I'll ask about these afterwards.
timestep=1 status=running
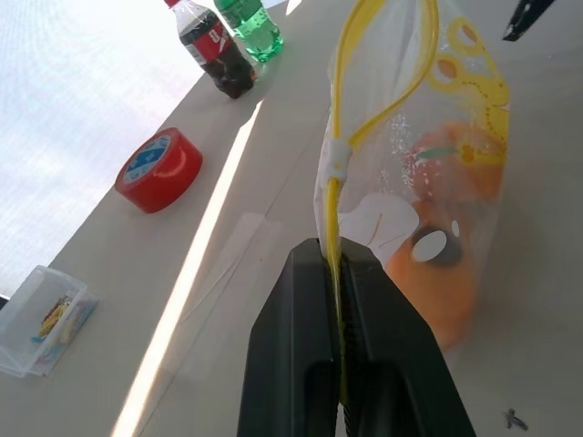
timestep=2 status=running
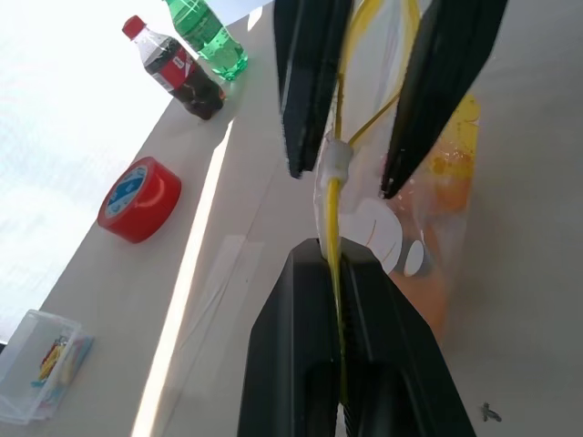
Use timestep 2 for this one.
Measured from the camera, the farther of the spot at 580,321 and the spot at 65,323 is the spot at 65,323.
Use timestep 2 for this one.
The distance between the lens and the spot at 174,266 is 38.5 cm.
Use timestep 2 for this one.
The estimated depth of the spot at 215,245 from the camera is 35.8 cm.
